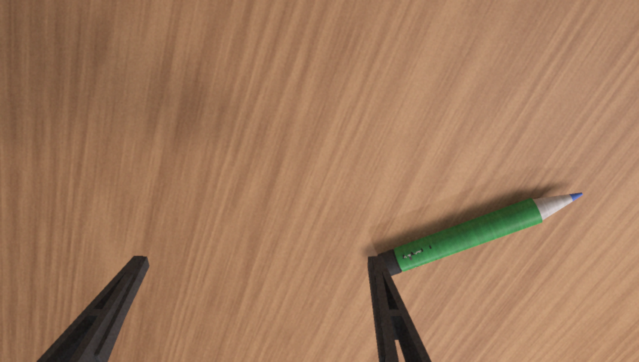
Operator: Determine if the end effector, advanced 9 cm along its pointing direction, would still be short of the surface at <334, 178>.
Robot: Nope
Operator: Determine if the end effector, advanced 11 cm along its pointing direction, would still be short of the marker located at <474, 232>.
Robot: Nope
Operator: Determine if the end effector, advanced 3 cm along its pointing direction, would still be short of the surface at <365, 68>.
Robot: Yep
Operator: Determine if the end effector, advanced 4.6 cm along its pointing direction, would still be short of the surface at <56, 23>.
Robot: Yep
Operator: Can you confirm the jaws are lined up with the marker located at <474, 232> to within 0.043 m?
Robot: Nope
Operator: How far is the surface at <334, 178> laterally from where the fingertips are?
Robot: Just about 26 mm to the right.
